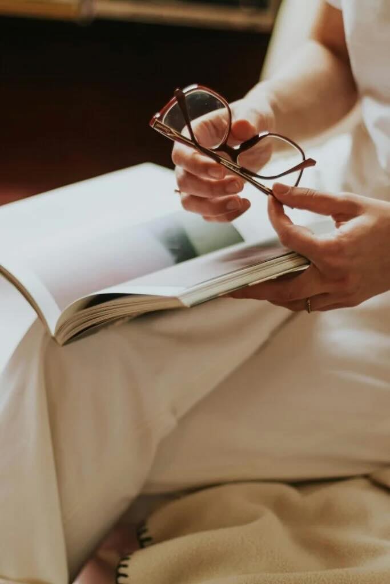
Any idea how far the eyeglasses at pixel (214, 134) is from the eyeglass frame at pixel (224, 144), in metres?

0.043 m

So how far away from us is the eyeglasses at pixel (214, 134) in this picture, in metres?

0.868 m

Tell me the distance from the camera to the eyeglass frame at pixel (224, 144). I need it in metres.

0.828 m

